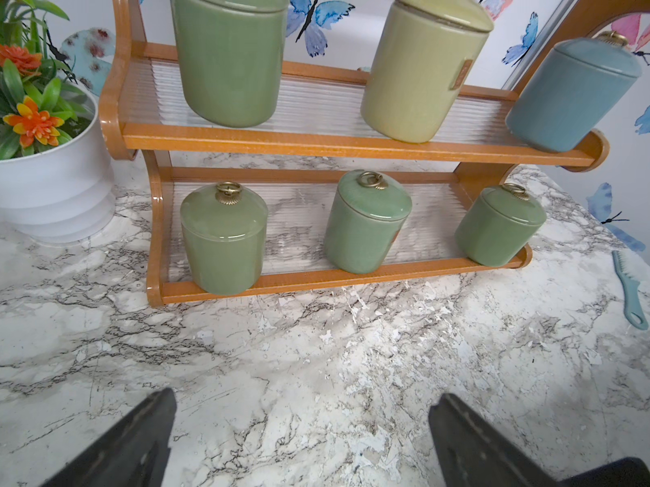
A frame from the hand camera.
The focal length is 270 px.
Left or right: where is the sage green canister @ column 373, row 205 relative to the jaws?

Right.

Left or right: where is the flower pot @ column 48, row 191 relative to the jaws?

Left.

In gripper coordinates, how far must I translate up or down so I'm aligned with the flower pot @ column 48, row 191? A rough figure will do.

Up: 0.02 m.

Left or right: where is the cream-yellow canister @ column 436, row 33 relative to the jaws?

Right.

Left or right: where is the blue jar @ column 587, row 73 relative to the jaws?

Right.

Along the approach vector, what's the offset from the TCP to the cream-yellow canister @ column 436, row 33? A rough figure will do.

About 0.17 m.

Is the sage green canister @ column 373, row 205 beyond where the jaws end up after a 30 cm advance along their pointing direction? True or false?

False.

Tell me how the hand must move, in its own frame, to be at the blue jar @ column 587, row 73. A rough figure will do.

Right: 0.26 m, up: 0.11 m and forward: 0.22 m.

